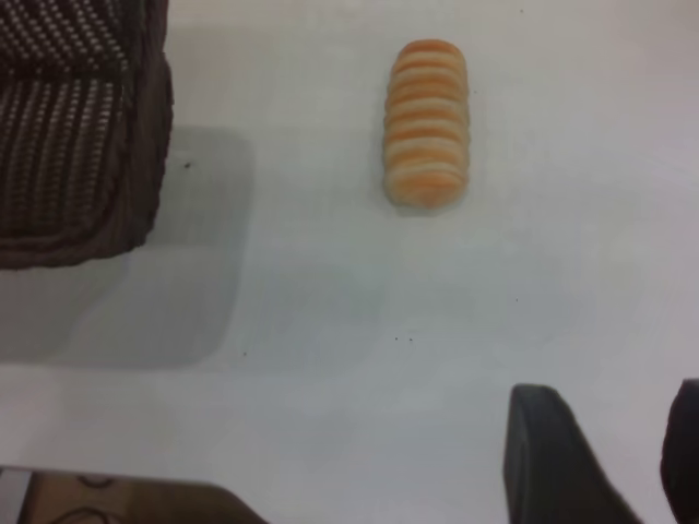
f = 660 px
Q1. From the camera, how far is the bread?
A1. ~0.471 m.

Q2. Set the gripper width for the bread: how wide is it?
A2. ~0.061 m.

Q3. Could you tell me how long the bread is in the real world?
A3. ~0.128 m.

